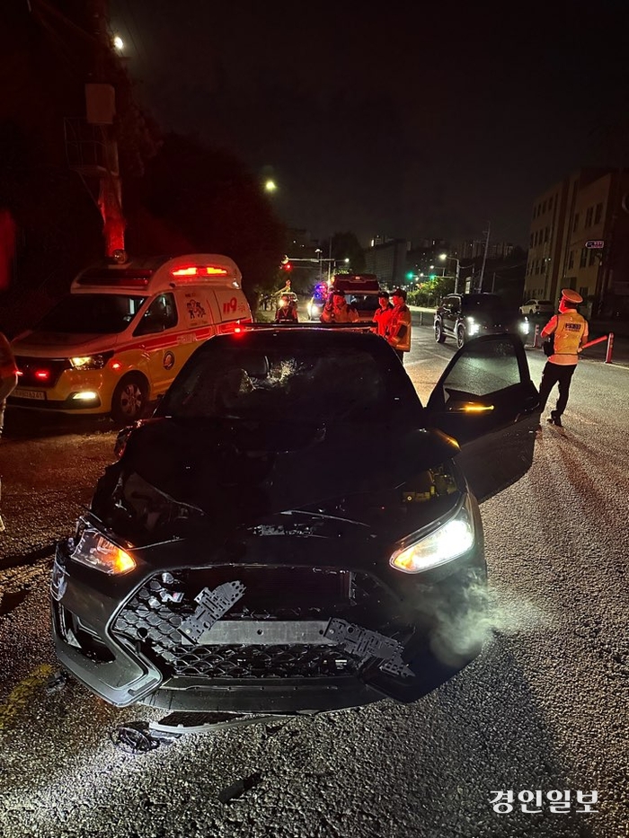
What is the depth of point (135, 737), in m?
2.42
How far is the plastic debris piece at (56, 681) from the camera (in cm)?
278.9
